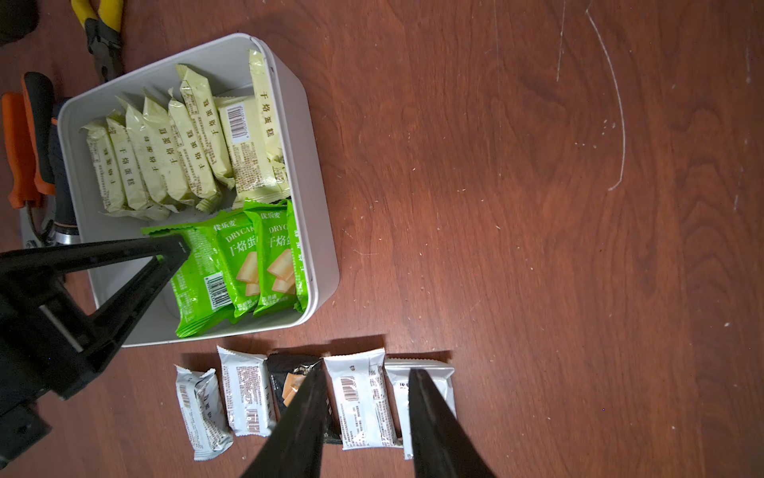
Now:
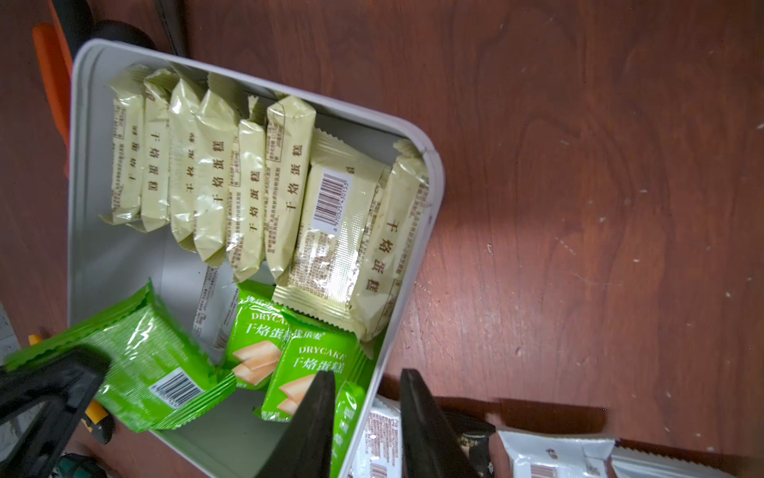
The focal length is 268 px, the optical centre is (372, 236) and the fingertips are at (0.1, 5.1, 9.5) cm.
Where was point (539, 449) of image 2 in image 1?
[346, 366]
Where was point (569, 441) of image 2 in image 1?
[361, 357]
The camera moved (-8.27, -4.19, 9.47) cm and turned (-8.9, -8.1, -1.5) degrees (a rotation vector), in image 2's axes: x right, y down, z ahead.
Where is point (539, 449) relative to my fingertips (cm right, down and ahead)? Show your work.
In image 1: (346, 366)
Lens distortion: small
Corrected for the turn = (346, 366) rotated by (8.9, 8.1, 1.5) degrees = (382, 317)
Disparity in x = 382 - 539 = -157 px
Pixels from centre = 382 - 372 = 10 px
Depth = (focal length * move right - pixels from centre * move ahead) / disparity = (268 * (-8.27) - 10 * 9.47) / (-157) = (-2216.36 - 94.7) / (-157) = -2311.06 / (-157) = 14.7 cm
Right of the camera ~ 9.2 cm
Down from the camera ~ 10.9 cm
From the fingertips = (right, down, depth) - fingertips = (9.2, 10.9, 14.7) - (0.1, 5.1, 9.5) = (9.1, 5.8, 5.2) cm
Between the fingers? no
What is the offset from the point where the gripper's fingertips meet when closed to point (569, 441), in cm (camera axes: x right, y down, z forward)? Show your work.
In image 1: (361, 357)
Lens distortion: small
Corrected for the turn = (361, 357) rotated by (8.9, 8.1, 1.5) degrees = (396, 310)
Disparity in x = 396 - 569 = -173 px
Pixels from centre = 396 - 372 = 24 px
Depth = (focal length * move right - pixels from centre * move ahead) / disparity = (268 * (-8.27) - 24 * 9.47) / (-173) = (-2216.36 - 227.28) / (-173) = -2443.64 / (-173) = 14.1 cm
Right of the camera ~ 10.4 cm
Down from the camera ~ 10.0 cm
From the fingertips = (right, down, depth) - fingertips = (10.4, 10.0, 14.1) - (0.1, 5.1, 9.5) = (10.3, 4.9, 4.6) cm
Between the fingers? no
